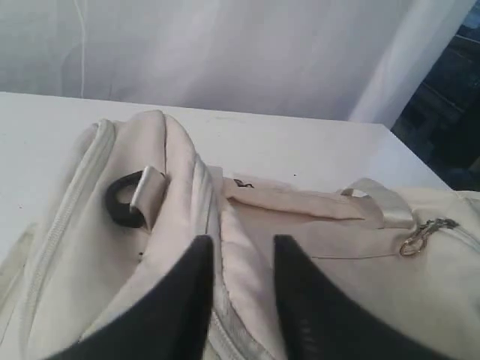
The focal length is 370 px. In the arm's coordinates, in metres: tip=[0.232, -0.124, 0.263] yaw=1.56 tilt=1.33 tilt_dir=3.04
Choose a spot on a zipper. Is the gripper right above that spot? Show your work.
Zipper: at (100, 155)
Going straight down, the gripper lands: below the picture
Gap right in the picture ~ -0.078 m
Gap up in the picture ~ 0.151 m
Picture right, in the arm's axes = (cos(yaw), sin(yaw)) = (cos(1.56), sin(1.56)) = (0.011, 1.000)
Picture up, in the arm's axes = (-sin(yaw), cos(yaw)) = (-1.000, 0.011)
Move = gap right * picture right + gap up * picture up = -0.078 * (0.011, 1.000) + 0.151 * (-1.000, 0.011) = (-0.152, -0.076) m
Goal = tip + move = (0.232, -0.124) + (-0.152, -0.076) = (0.080, -0.200) m
Length of the move = sqrt((-0.152)**2 + (-0.076)**2) = 0.170 m
Lined up (within 0.02 m)? 0.170 >= 0.02, so no
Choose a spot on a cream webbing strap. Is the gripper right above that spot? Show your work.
Cream webbing strap: at (400, 221)
Going straight down, the gripper lands: below the picture
Gap right in the picture ~ 0.252 m
Gap up in the picture ~ 0.239 m
Picture right, in the arm's axes = (cos(yaw), sin(yaw)) = (cos(1.56), sin(1.56)) = (0.011, 1.000)
Picture up, in the arm's axes = (-sin(yaw), cos(yaw)) = (-1.000, 0.011)
Move = gap right * picture right + gap up * picture up = 0.252 * (0.011, 1.000) + 0.239 * (-1.000, 0.011) = (-0.236, 0.255) m
Goal = tip + move = (0.232, -0.124) + (-0.236, 0.255) = (-0.004, 0.131) m
Length of the move = sqrt((-0.236)**2 + 0.255**2) = 0.347 m
Lined up (within 0.02 m)? 0.347 >= 0.02, so no
